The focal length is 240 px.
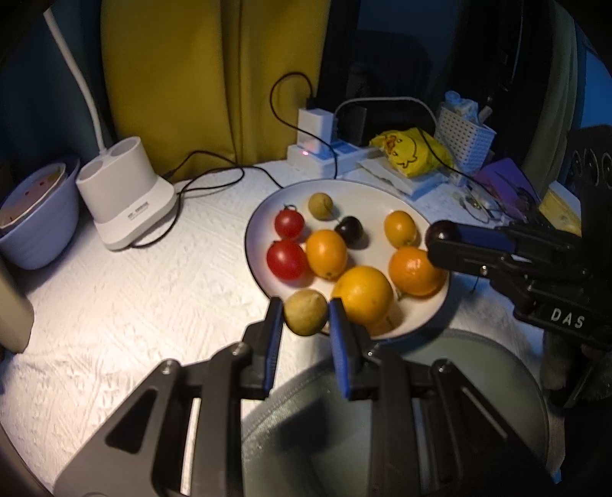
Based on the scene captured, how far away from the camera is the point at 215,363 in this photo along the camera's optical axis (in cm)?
6.9

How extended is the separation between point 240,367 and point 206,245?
6.22 inches

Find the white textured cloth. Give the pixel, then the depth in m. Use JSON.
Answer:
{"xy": [134, 291], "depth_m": 0.160}

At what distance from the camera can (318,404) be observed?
12.3 cm

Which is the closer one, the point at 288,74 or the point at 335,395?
the point at 335,395

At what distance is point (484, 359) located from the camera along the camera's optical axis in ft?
0.464

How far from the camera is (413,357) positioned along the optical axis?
0.483ft

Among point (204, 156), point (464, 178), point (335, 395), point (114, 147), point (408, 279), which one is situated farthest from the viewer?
point (464, 178)

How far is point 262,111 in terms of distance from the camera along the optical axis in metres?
0.263

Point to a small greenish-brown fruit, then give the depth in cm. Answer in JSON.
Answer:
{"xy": [320, 205], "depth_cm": 22.2}

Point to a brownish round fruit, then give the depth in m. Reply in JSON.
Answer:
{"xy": [306, 312], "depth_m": 0.109}

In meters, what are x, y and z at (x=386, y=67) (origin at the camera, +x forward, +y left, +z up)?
(0.366, -0.173, 0.381)

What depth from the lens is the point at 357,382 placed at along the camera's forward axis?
6.8cm

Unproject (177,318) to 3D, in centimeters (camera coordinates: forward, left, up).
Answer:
(15.3, 9.6, -5.4)

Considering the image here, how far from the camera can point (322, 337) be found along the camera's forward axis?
0.158 m

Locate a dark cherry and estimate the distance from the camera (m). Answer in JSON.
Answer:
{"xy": [349, 229], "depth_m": 0.198}

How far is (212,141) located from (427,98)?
22.20 inches

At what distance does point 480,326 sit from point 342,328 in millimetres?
172

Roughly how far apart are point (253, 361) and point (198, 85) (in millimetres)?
268

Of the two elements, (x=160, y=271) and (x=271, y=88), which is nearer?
(x=160, y=271)

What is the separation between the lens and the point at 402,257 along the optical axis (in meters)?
0.165
